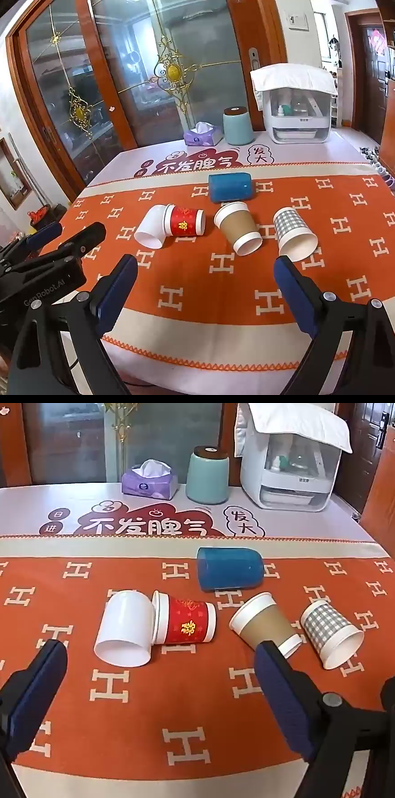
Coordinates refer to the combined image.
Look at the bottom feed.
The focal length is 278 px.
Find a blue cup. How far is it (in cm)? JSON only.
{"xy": [230, 568], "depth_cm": 43.0}
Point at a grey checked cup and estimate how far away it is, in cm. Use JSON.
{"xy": [331, 633], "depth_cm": 31.0}
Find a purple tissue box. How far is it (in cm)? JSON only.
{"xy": [151, 482], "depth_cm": 69.7}
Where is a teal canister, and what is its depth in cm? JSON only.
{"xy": [207, 475], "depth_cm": 66.1}
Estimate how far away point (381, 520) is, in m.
1.74
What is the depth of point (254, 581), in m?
0.44
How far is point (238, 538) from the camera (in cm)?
58.2
